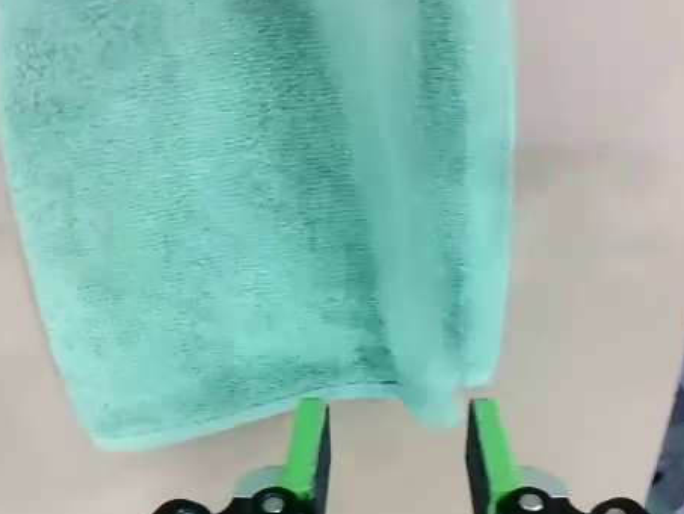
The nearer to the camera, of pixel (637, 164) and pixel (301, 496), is pixel (301, 496).
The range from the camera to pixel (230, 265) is 7.5 inches.
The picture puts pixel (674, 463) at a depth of 34.7 inches.
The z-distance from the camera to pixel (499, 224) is 7.5 inches.
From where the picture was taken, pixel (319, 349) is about 8.0 inches away.
